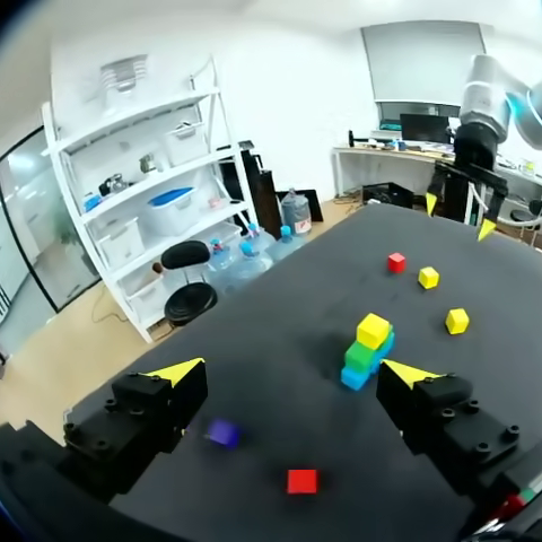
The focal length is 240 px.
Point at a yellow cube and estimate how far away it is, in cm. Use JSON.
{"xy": [374, 330], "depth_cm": 27.7}
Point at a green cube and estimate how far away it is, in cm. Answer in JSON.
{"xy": [359, 356], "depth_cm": 28.3}
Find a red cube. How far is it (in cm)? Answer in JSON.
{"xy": [300, 480], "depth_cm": 19.0}
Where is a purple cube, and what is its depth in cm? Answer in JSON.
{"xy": [224, 431], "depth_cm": 25.0}
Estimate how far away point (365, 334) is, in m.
0.28
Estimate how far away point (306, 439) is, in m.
0.26
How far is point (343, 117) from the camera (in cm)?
244.7
